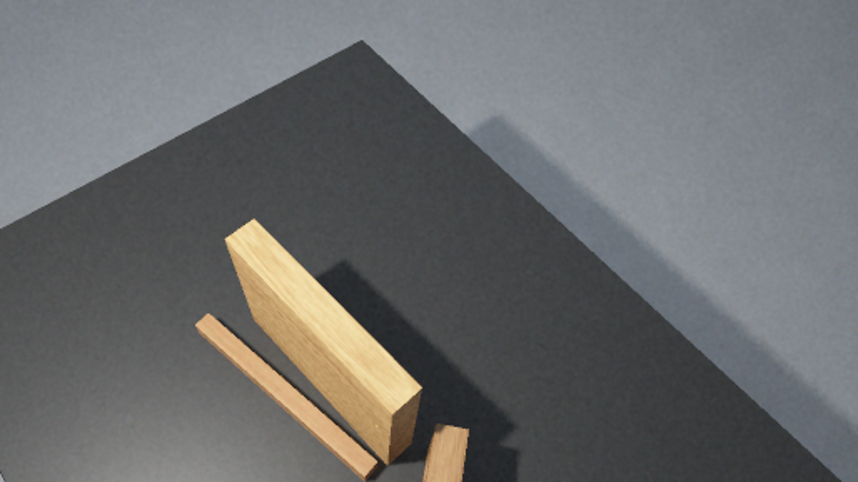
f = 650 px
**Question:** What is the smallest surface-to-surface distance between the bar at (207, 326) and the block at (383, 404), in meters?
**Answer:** 0.008 metres

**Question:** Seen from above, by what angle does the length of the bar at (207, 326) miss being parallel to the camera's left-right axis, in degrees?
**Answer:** 39°

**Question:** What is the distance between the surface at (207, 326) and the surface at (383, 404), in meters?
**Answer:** 0.267 metres

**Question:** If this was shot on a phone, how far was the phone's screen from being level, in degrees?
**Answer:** 33°

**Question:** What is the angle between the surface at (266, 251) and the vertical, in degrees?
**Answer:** 90°

